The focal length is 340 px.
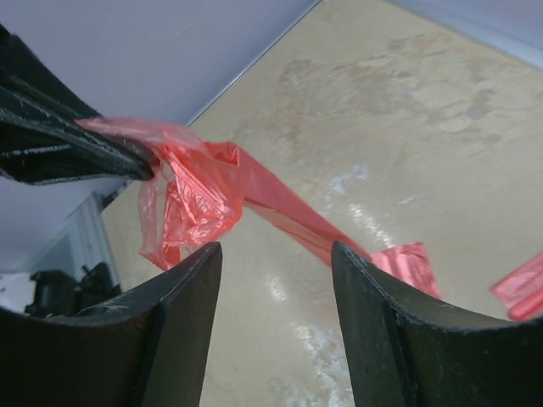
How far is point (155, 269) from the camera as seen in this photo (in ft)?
1.957

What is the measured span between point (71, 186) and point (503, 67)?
0.830 meters

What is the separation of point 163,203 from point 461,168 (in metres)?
0.386

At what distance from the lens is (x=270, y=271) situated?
1.601ft

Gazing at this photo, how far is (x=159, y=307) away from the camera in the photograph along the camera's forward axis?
7.7 centimetres

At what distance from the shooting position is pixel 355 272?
0.343 ft

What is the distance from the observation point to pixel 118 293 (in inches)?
24.19

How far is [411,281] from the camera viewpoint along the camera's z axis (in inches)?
15.59

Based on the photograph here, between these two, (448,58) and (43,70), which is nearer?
(43,70)

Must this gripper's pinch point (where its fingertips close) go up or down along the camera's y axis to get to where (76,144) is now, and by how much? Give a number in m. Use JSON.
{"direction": "up", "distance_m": 0.047}

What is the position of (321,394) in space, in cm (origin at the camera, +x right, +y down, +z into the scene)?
(5.1, 22.2, 39.5)

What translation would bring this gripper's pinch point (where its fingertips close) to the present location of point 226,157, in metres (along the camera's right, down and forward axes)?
(-0.025, -0.044, 0.022)

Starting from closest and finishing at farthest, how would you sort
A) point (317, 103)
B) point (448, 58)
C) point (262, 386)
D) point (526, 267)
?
point (526, 267)
point (262, 386)
point (448, 58)
point (317, 103)

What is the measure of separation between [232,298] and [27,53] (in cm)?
41.2

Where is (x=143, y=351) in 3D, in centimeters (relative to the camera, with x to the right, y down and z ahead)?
(-2.7, 2.8, 6.6)

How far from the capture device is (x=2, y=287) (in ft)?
1.490

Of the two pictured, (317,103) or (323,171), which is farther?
(317,103)

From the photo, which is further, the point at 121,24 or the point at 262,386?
the point at 121,24

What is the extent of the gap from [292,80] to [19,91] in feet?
1.730

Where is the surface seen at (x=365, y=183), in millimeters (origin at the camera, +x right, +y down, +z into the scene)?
(123, -35, 471)

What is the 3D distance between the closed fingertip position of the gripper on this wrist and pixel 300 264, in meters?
0.328

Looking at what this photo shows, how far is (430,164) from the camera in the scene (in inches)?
17.25

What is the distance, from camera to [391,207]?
0.441 metres

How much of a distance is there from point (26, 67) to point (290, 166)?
419mm

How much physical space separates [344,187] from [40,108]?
15.53 inches

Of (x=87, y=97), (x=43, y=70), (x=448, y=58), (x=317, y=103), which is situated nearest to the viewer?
(x=43, y=70)

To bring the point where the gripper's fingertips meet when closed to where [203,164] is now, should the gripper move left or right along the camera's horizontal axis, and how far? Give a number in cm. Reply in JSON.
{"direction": "left", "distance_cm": 3.4}
